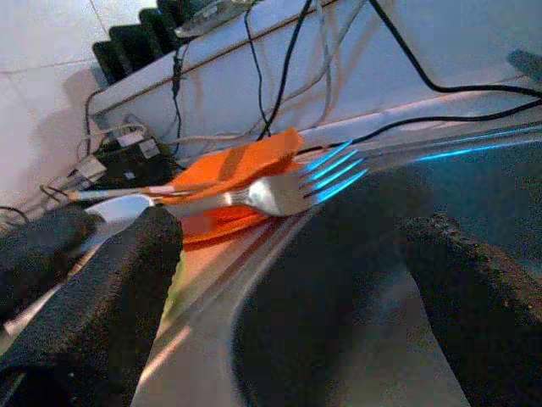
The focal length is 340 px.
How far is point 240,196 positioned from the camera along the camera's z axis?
323mm

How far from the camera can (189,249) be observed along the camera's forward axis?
0.37m

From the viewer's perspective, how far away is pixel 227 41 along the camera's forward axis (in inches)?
20.66

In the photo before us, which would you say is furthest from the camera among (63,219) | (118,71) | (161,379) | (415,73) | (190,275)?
(118,71)

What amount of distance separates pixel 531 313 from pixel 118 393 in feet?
0.25

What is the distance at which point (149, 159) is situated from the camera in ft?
2.29

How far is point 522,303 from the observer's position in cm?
6.1

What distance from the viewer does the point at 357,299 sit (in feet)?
1.30

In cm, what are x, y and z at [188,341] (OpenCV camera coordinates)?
(-5.3, 9.3, 22.4)

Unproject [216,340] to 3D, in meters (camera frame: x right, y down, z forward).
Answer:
(-0.034, 0.089, 0.217)

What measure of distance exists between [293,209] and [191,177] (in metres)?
0.19

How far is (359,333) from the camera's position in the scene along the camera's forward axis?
0.38m

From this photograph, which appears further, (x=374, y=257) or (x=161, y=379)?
(x=374, y=257)

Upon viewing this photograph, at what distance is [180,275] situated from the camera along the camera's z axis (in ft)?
1.05

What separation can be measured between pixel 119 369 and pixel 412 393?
1.105 ft

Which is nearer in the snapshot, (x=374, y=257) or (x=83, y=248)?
(x=83, y=248)

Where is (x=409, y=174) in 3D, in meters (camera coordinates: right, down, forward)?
(0.161, -0.030, 0.392)

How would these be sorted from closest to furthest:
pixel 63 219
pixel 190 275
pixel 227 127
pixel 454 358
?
pixel 454 358 → pixel 63 219 → pixel 190 275 → pixel 227 127

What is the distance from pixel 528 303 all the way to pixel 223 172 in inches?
17.13

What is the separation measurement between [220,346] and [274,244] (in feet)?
0.39

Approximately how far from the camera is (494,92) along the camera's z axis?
15.14 inches

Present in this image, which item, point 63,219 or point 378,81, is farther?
point 378,81

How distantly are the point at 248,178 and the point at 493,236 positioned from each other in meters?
0.28
